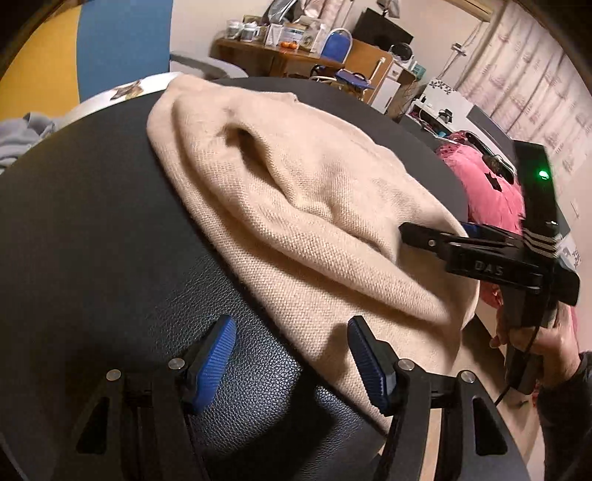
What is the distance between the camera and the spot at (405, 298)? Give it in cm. About 14.5 centimetres
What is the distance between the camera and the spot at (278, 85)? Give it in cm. About 39.6 centimetres
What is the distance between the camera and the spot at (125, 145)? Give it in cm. About 19.0 centimetres
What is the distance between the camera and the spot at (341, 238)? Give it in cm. About 15.3 centimetres
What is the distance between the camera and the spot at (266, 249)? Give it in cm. About 15.4 centimetres
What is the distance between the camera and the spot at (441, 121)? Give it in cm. About 160.9 centimetres
